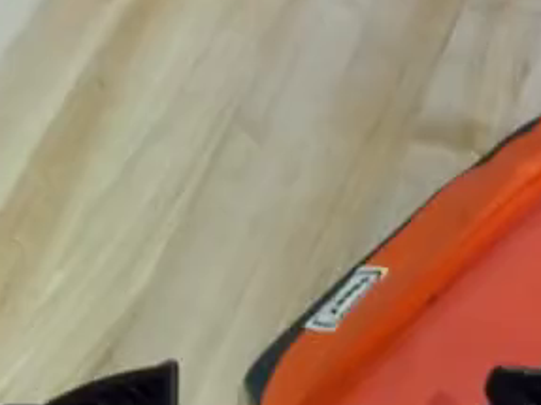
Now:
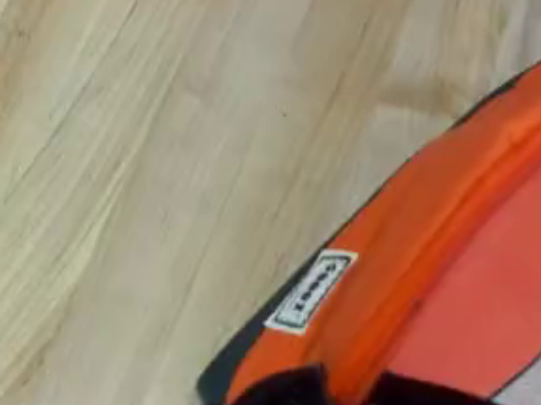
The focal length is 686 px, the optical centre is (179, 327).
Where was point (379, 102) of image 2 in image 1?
[412, 140]
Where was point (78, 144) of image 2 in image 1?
[146, 174]
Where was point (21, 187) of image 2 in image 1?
[97, 210]
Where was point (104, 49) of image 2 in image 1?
[171, 95]
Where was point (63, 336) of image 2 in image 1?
[129, 336]
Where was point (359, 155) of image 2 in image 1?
[393, 186]
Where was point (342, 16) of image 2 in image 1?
[379, 66]
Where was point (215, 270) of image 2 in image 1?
[263, 283]
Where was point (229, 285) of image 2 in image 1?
[275, 296]
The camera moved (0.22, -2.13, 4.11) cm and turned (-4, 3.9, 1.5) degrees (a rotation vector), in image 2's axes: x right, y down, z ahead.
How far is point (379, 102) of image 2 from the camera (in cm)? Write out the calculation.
Same point in image 1: (412, 140)
Lens distortion: small
Without the rotation = (412, 140) rotated by (4, -3.9, -1.5) degrees = (360, 86)
Disparity in x = 360 - 379 = -19 px
Pixels from centre = 360 - 179 = 181 px
Depth = (focal length · move right - pixels from centre · move ahead) / disparity = (686 · 0.22 - 181 · 4.11) / (-19) = (150.92 - 743.91) / (-19) = -592.99 / (-19) = 31.2 cm
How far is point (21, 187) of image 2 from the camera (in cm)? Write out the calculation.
Same point in image 1: (97, 210)
Lens distortion: small
Without the rotation = (97, 210) rotated by (4, -3.9, -1.5) degrees = (44, 161)
Disparity in y = 161 - 187 = -26 px
Pixels from centre = 161 - 327 = -166 px
Depth = (focal length · move down - pixels from centre · move ahead) / disparity = (686 · (-2.13) - (-166) · 4.11) / (-26) = (-1461.18 - (-682.26)) / (-26) = -778.92 / (-26) = 30.0 cm
